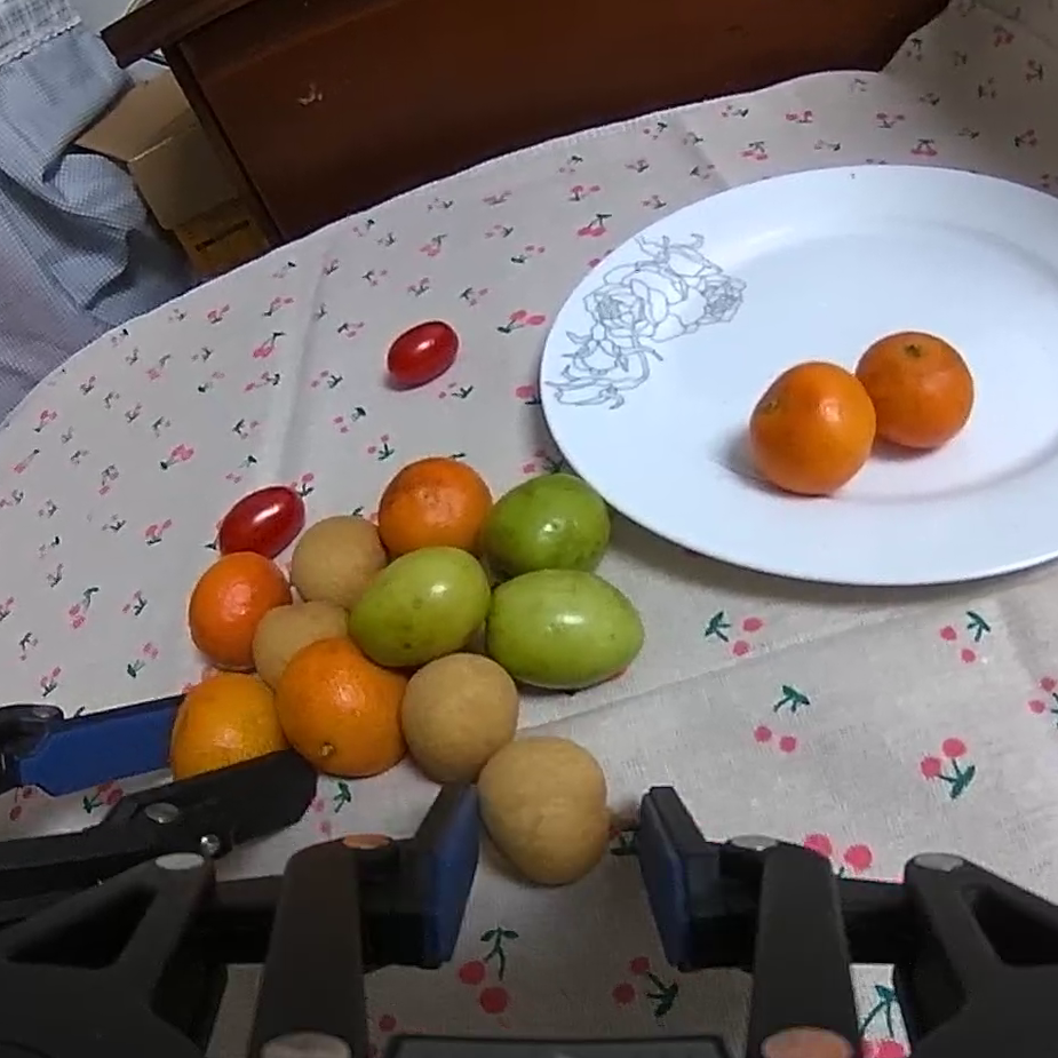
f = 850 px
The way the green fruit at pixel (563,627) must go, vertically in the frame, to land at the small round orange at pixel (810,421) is up.
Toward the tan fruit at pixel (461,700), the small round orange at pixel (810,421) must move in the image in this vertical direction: down.
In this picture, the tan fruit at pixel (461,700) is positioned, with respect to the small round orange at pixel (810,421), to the left.
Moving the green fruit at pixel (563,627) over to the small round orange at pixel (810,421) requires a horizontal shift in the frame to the right.
